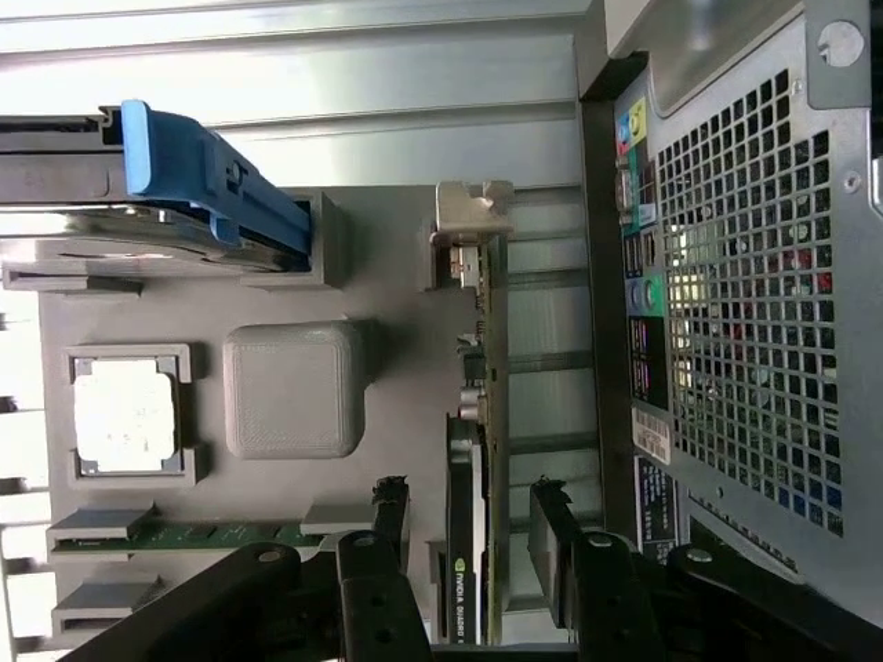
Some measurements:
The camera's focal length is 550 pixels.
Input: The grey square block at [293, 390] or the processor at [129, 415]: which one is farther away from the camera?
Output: processor
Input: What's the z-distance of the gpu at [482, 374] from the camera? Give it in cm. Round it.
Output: 18
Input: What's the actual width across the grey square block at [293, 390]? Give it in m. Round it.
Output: 0.03
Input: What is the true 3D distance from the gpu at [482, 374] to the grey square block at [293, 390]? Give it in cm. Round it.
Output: 8
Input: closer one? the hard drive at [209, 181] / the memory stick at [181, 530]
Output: hard drive
